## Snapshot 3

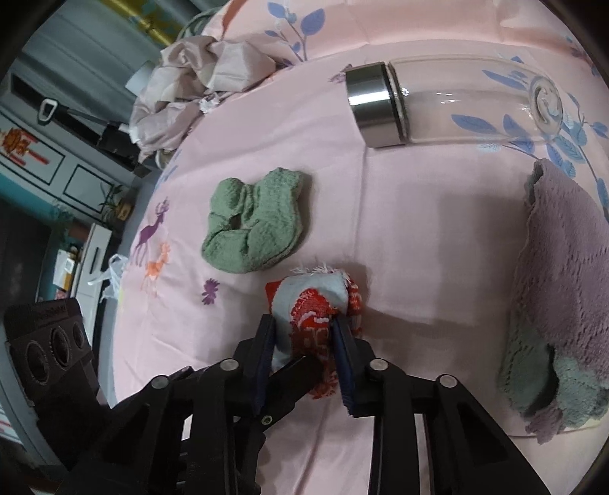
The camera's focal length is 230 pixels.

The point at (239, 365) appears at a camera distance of 7.8 cm.
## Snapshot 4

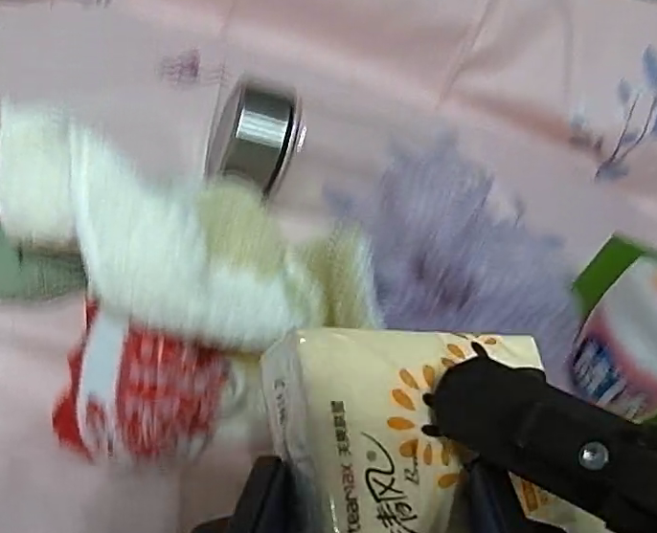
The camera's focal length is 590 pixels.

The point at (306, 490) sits 10.4 cm from the camera.
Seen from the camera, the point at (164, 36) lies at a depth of 44.8 cm.
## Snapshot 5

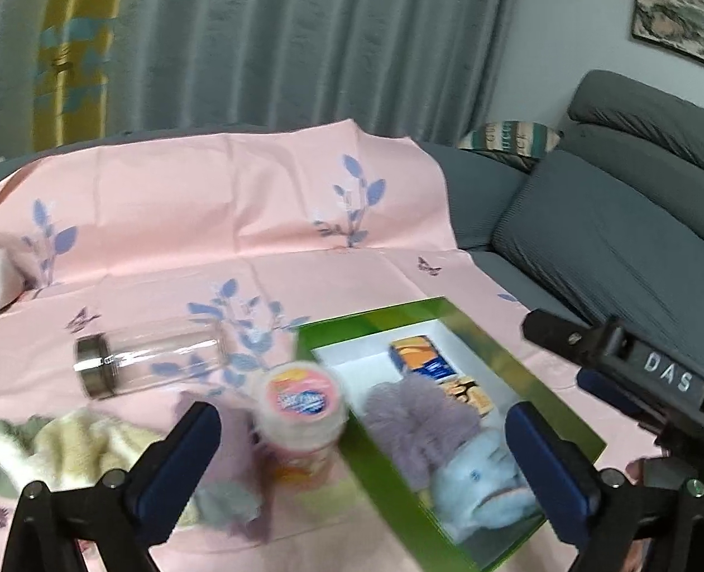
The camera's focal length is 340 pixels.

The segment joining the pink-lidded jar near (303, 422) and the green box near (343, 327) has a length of 16.1 cm.
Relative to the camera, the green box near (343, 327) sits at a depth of 35.5 cm.
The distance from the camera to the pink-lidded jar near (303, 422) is 20.1 cm.
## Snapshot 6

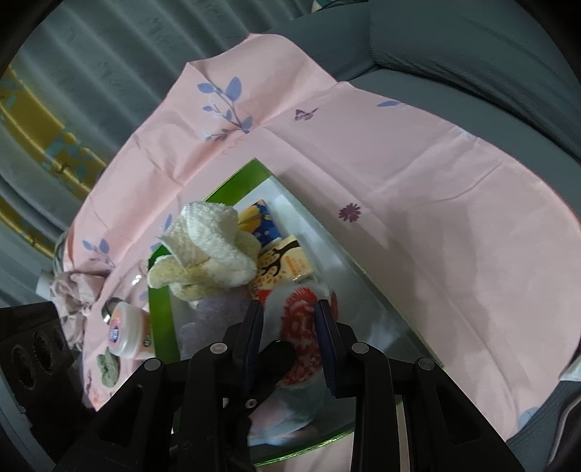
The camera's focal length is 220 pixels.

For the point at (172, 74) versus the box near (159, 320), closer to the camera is the box near (159, 320).
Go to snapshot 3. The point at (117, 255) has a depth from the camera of 61.9 cm.
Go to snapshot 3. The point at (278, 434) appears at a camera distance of 12.4 cm.
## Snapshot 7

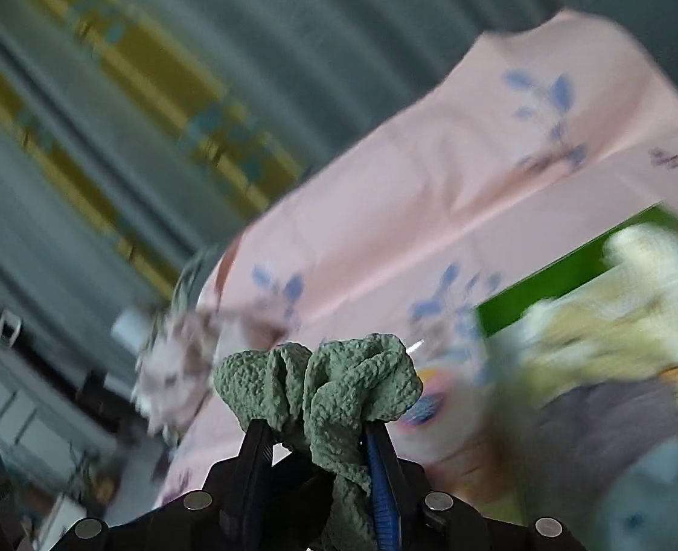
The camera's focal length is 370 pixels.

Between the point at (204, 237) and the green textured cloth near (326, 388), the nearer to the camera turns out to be the green textured cloth near (326, 388).
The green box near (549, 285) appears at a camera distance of 27.1 cm.
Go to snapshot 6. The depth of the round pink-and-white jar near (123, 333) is 17.4 cm.
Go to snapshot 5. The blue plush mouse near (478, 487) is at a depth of 21.0 cm.
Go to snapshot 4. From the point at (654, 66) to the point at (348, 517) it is 70.0 cm.
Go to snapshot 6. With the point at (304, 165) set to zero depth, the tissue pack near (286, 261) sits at -10.5 cm.
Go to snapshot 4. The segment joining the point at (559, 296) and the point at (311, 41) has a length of 42.1 cm.
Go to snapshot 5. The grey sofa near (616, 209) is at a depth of 62.8 cm.
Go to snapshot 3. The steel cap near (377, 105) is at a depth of 11.7 cm.
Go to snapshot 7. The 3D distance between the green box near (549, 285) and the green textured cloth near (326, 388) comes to 24.3 cm.
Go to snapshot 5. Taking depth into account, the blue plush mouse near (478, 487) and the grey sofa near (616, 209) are 76.0 cm apart.
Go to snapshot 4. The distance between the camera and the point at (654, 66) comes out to 60.5 cm.
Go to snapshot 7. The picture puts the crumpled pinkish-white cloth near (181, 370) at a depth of 69.8 cm.
